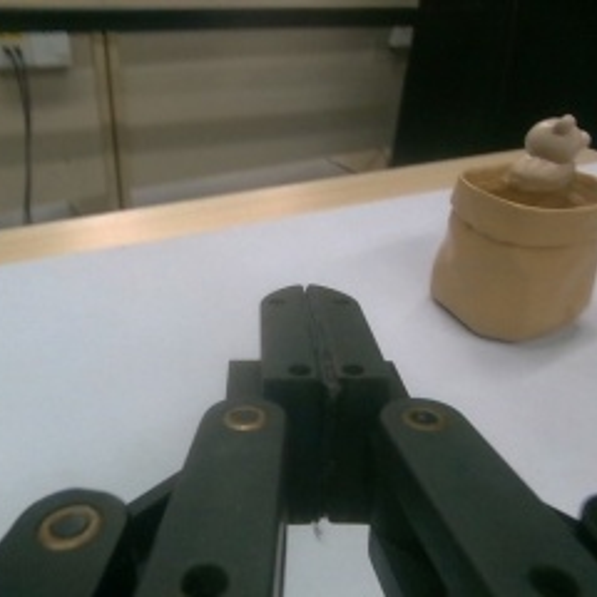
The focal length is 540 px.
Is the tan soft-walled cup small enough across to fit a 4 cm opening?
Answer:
no
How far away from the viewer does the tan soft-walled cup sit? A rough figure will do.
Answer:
26 cm
